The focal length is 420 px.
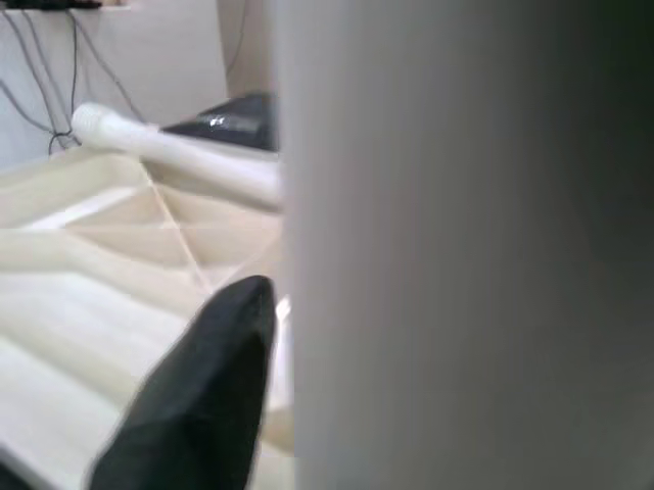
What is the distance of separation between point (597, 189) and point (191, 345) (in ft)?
0.211

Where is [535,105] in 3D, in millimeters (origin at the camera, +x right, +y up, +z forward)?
(26, 17, 52)

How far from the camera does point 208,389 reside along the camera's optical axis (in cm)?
6.2

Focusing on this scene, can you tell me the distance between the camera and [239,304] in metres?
0.074

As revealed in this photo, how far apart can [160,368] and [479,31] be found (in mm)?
70

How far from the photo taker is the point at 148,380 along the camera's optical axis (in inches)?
2.73

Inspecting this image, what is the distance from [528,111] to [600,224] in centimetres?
1.8

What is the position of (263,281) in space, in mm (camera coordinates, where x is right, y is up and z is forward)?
(-12, -8, 81)

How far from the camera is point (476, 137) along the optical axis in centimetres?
5.5

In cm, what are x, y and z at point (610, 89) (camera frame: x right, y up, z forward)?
(3.4, 1.8, 5.0)

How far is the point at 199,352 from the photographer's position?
0.219ft

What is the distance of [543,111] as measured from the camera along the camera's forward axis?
5.2 centimetres

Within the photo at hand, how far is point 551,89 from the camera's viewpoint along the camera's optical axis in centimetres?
5.1

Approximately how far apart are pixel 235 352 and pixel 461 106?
0.164 ft

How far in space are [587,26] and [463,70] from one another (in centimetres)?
1.4

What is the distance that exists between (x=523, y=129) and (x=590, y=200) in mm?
13

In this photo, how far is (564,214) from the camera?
0.179 feet

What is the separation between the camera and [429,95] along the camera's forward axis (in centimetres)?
5.7
